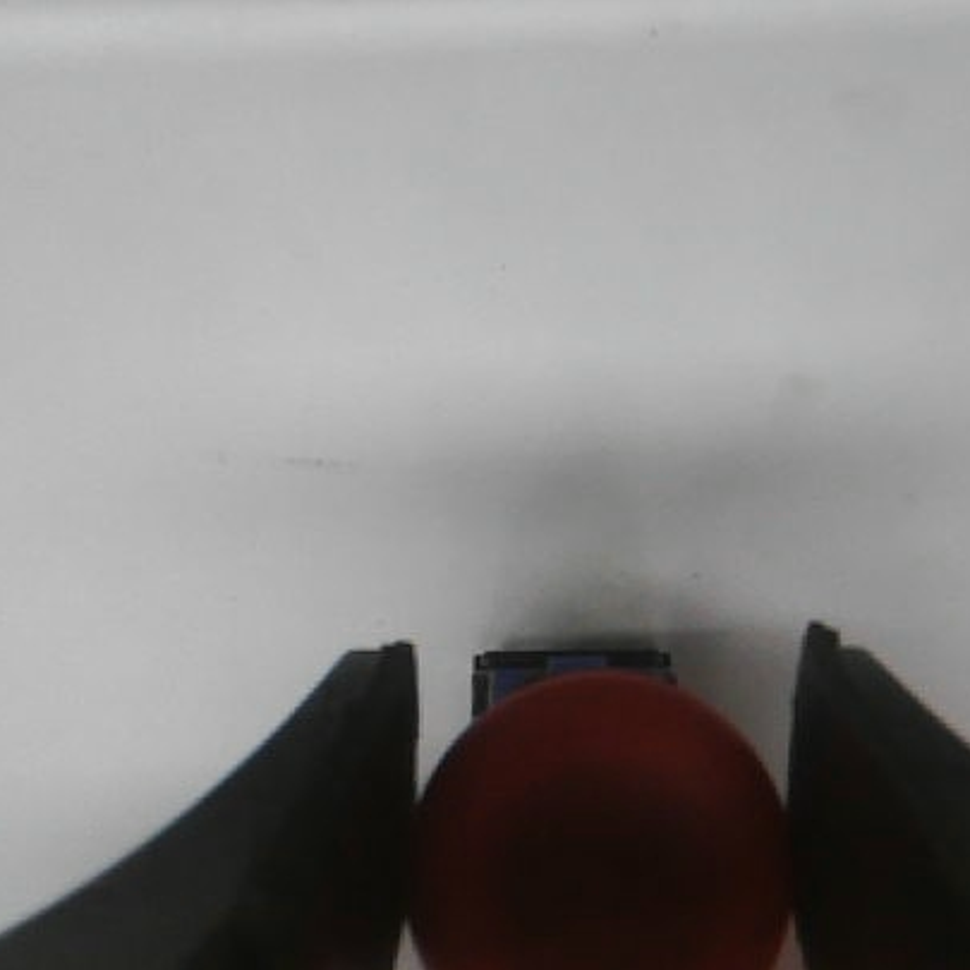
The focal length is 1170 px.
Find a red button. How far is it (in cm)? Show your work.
Location: (597, 908)
Edges: (415, 875), (786, 875)
Apparent size = 786 - 415 = 371 px
True size ≈ 3.7 cm
Distance = focal length * true size / apparent size = 1170 * 3.7 / 371 = 11.7 cm
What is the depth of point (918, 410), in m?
0.21
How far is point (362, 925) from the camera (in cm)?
10.0
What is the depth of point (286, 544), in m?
0.20
